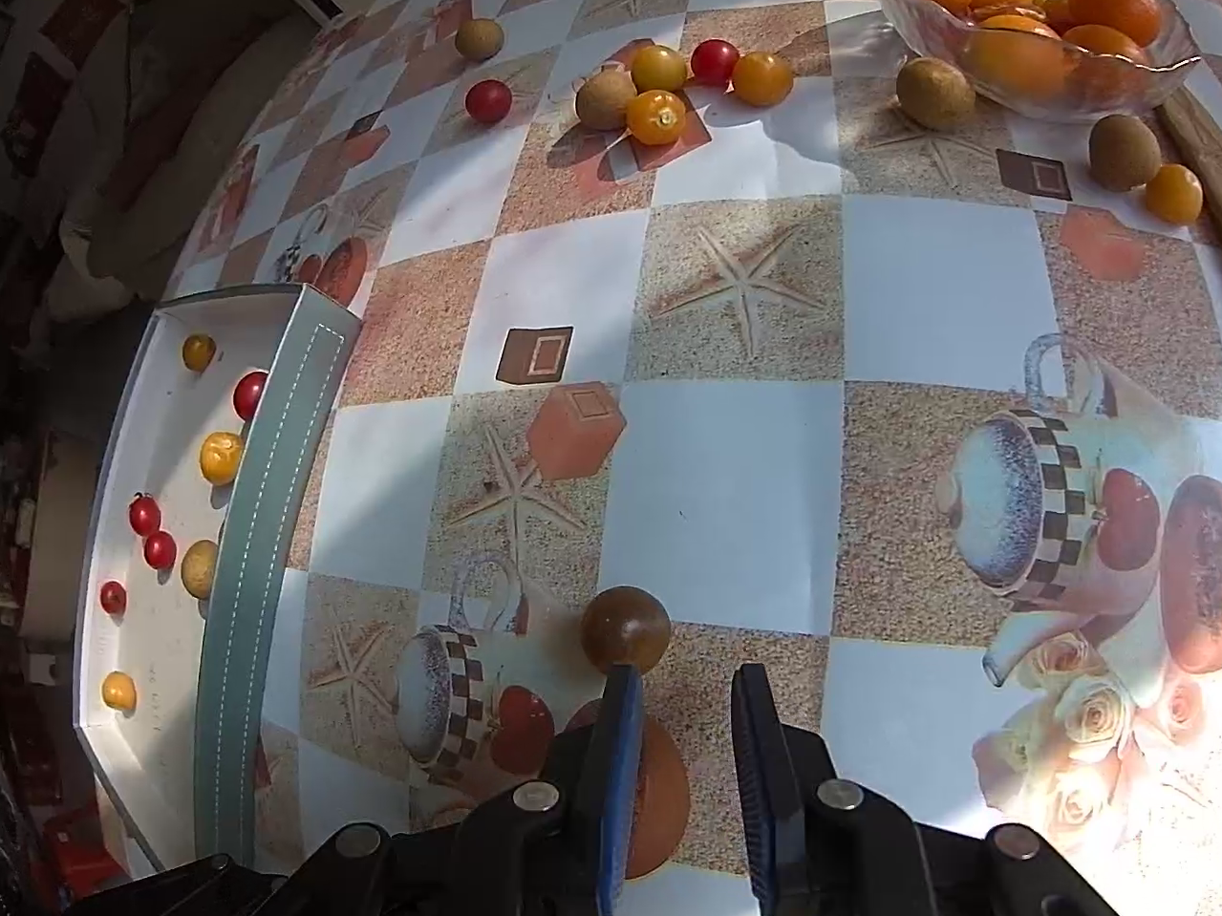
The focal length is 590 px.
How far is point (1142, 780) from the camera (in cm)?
10.9
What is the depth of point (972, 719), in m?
0.127
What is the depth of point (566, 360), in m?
0.175
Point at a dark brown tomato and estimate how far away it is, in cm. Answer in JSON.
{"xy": [624, 630], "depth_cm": 14.5}
